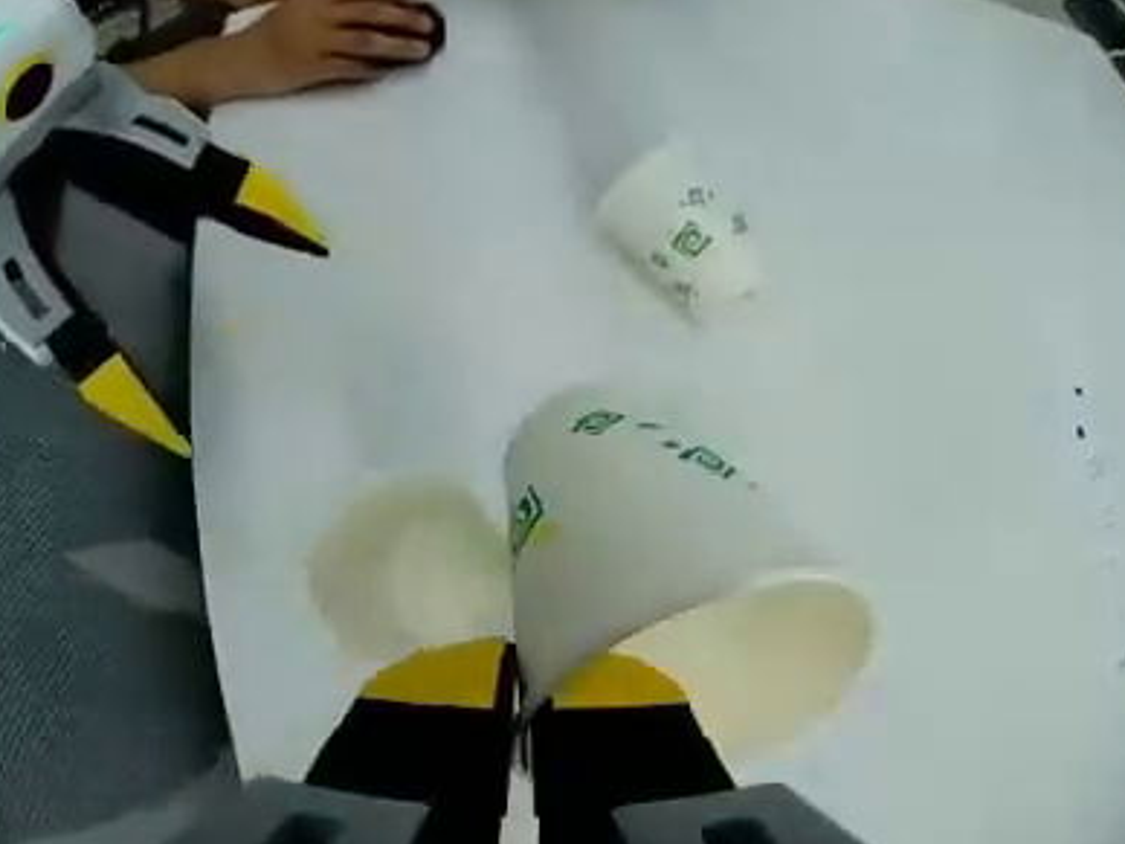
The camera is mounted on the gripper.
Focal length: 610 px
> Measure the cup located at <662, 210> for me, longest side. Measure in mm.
Around 88 millimeters
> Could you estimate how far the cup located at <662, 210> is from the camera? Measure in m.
Around 0.299 meters
